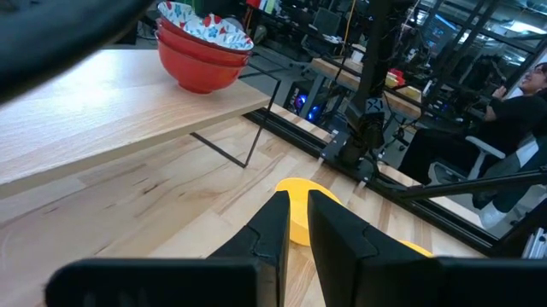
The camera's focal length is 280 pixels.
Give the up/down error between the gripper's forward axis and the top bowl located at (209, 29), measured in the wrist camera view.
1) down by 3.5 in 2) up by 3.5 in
2
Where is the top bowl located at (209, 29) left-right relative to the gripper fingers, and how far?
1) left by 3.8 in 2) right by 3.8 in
1
